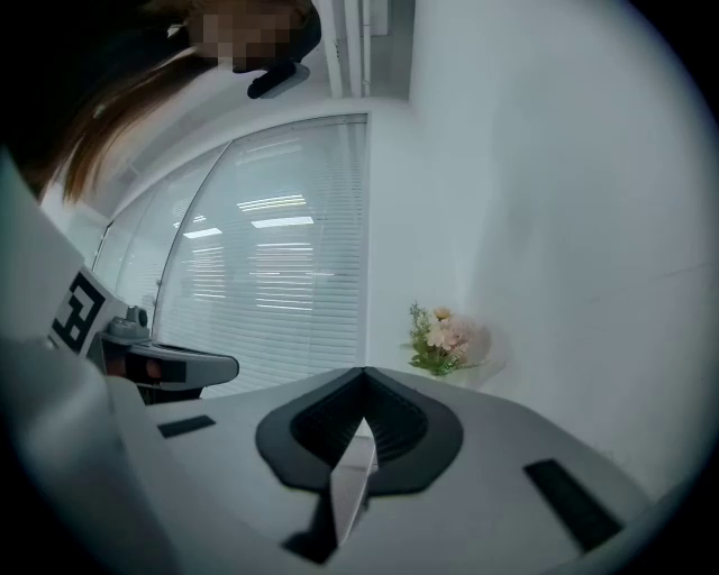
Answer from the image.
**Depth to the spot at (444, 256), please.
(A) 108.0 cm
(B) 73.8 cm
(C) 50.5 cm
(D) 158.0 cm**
(C)

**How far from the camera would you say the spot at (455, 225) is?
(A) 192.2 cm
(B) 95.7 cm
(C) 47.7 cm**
(C)

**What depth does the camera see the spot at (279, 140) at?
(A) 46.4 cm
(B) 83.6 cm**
(B)

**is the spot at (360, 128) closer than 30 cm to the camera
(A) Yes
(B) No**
(B)

